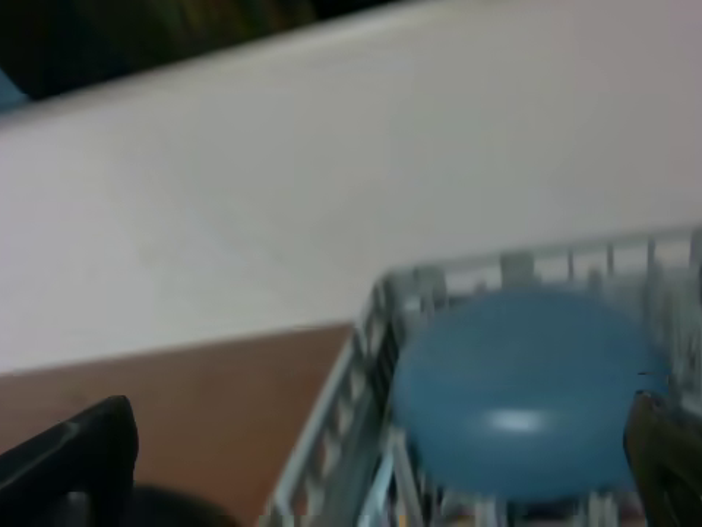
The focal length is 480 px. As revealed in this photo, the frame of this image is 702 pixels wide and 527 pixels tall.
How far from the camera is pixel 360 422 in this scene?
0.368 metres

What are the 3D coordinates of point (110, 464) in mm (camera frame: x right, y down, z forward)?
(-41, 34, 84)

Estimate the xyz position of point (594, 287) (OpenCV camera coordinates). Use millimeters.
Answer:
(252, 25, 474)

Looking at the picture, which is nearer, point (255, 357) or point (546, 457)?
point (546, 457)

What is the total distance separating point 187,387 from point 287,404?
165 millimetres

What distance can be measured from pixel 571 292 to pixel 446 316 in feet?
0.319

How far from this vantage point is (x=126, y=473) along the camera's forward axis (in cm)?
9.0

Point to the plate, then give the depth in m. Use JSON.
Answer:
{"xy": [527, 388], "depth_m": 0.271}

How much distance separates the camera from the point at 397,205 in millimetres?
600

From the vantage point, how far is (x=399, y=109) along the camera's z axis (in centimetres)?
55.9

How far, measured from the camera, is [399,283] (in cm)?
53.1

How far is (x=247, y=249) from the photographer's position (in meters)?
0.659

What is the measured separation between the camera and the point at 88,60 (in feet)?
2.163

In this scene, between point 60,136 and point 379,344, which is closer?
point 379,344

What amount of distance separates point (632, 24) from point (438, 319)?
1.305 feet

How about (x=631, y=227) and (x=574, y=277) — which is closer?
(x=574, y=277)

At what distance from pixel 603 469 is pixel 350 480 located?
6.49 inches

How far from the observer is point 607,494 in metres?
0.251
